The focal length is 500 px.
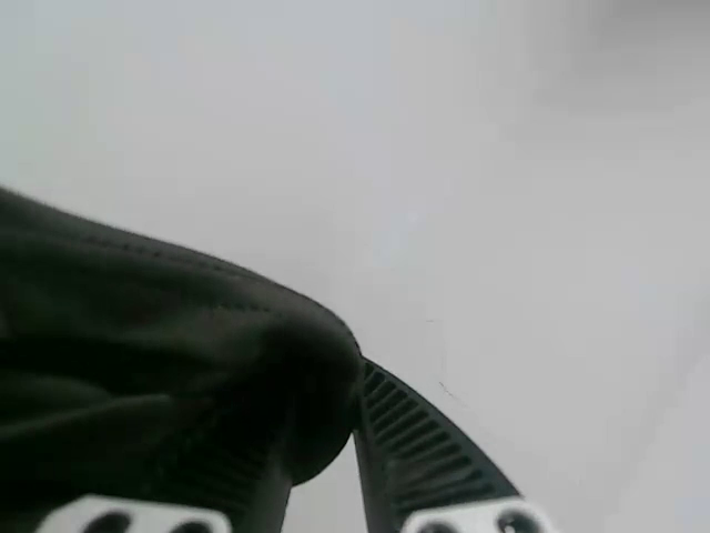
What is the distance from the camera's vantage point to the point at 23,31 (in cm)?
32.4

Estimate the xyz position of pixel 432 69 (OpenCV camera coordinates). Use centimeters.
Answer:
(5.8, -17.2, 43.6)

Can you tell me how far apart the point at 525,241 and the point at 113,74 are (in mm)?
355

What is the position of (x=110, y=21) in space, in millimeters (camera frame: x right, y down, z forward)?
(-174, -168, 342)

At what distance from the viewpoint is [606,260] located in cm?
47.8

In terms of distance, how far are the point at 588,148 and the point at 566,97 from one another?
53mm

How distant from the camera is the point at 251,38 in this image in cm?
37.5

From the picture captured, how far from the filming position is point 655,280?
1.607ft

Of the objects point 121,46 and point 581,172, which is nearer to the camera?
point 121,46

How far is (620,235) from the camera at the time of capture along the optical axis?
485mm

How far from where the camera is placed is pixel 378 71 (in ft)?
1.362

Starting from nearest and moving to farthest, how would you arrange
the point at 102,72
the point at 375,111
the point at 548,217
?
1. the point at 102,72
2. the point at 375,111
3. the point at 548,217

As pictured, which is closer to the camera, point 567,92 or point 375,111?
point 375,111

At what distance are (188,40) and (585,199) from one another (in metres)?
0.370

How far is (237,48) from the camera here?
1.221 ft

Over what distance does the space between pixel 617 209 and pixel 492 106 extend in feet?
0.527

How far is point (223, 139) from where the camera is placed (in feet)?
1.214

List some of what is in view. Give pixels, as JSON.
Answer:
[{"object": "shirt", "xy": [144, 365]}]
